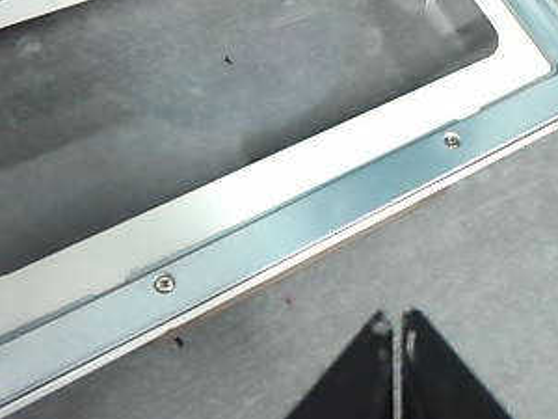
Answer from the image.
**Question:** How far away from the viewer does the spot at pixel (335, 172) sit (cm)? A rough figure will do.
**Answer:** Approx. 31 cm.

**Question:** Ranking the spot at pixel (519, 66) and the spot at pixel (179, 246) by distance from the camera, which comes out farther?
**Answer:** The spot at pixel (519, 66).

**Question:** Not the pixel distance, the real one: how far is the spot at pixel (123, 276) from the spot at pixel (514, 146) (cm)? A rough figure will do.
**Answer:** Approx. 15 cm.

